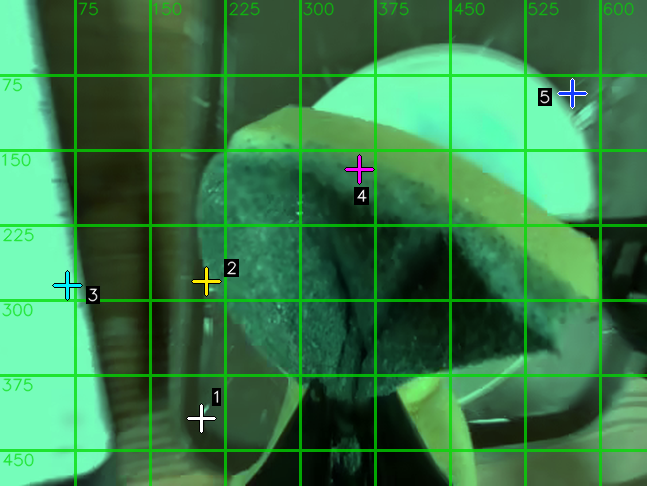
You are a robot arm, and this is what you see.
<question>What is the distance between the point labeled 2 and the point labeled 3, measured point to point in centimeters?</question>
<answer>~5.5 cm</answer>
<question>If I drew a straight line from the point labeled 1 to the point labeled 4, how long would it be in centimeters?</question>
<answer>~18.9 cm</answer>
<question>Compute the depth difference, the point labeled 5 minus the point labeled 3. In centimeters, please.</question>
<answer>~3.5 cm</answer>
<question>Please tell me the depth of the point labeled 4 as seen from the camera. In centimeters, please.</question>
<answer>~8.2 cm</answer>
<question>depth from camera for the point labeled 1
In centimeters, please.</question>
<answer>~22.5 cm</answer>
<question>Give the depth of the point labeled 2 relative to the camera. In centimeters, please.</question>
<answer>~20.5 cm</answer>
